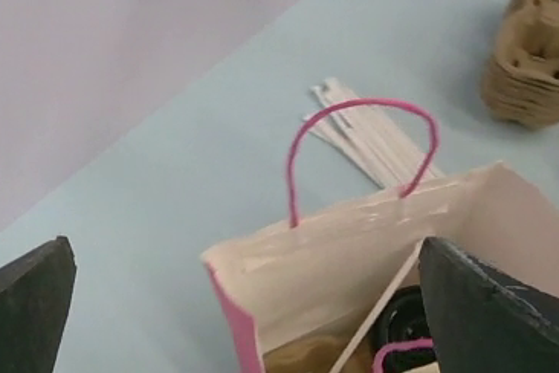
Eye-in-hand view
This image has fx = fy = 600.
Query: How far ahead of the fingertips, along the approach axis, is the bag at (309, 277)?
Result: Around 6.0 inches forward.
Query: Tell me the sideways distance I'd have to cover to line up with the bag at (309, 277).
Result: Roughly 1.8 inches to the right.
